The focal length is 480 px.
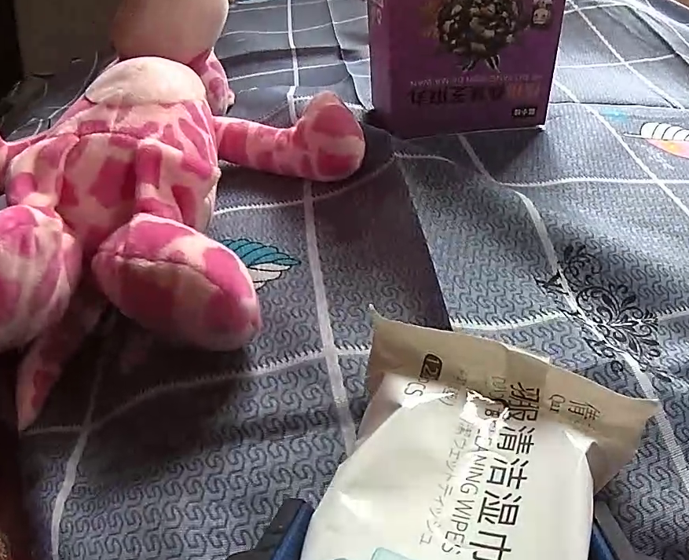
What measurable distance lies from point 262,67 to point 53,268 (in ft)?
1.337

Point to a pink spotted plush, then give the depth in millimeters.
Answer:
[108,202], 163 millimeters

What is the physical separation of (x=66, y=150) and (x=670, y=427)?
9.01 inches

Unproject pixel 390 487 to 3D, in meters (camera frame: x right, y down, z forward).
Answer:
(0.009, 0.045, 0.098)

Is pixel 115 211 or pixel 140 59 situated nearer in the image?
pixel 115 211

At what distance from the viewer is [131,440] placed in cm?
14.9

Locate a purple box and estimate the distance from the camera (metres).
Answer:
(466, 42), 0.237 metres

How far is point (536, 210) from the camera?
200mm

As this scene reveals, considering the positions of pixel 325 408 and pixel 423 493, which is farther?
pixel 325 408

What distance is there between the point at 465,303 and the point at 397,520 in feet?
0.272

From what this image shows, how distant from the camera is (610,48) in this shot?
0.398 meters

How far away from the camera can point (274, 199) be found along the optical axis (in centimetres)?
24.4

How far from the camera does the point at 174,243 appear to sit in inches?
5.64

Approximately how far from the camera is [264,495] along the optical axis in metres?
0.127

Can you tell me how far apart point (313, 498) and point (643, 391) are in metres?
0.109

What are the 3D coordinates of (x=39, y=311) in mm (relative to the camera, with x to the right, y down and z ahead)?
(-99, 4, 133)

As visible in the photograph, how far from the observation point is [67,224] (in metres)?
0.158

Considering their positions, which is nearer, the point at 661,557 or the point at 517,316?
the point at 661,557

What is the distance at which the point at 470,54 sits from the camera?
0.243 metres
